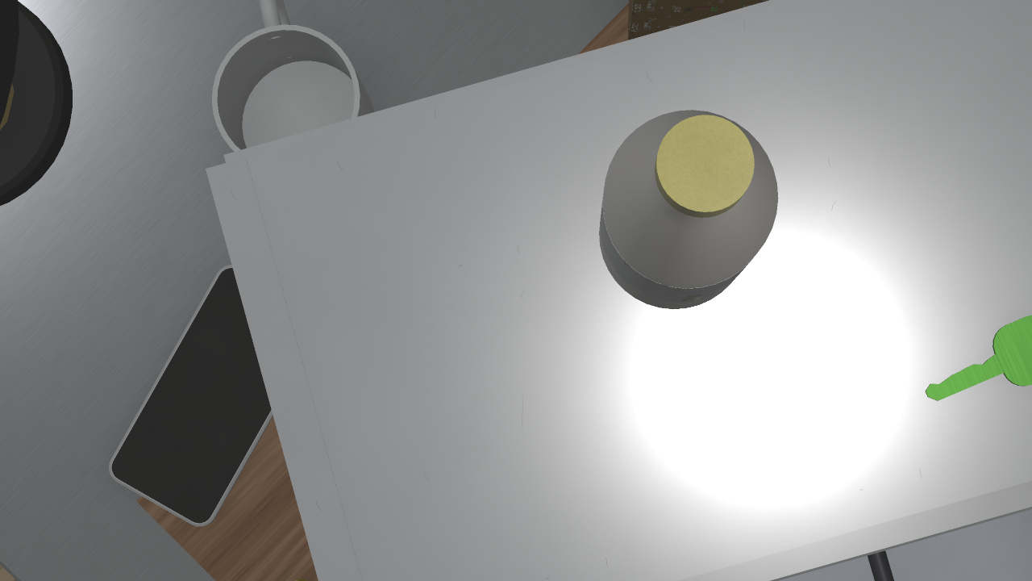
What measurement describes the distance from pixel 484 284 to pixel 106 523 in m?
0.54

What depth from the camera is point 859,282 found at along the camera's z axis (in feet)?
3.24

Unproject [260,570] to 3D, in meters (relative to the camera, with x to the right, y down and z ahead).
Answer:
(-0.150, 0.164, 1.456)

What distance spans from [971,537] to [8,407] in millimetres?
586

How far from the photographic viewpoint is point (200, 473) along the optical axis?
145.3 centimetres

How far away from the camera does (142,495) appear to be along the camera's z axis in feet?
4.77

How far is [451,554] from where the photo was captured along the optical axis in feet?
3.23

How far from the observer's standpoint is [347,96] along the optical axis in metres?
1.47

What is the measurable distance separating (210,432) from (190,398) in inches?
0.93

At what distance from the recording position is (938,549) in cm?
120.3

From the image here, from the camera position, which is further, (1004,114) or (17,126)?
(17,126)

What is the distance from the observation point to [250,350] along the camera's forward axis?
4.782 ft

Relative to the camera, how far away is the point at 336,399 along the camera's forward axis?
38.96 inches

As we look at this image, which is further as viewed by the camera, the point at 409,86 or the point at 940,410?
the point at 409,86

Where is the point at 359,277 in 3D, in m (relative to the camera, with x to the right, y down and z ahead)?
(-0.062, -0.005, 0.993)

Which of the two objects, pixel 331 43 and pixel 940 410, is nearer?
pixel 940 410

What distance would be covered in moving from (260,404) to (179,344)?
0.195ft
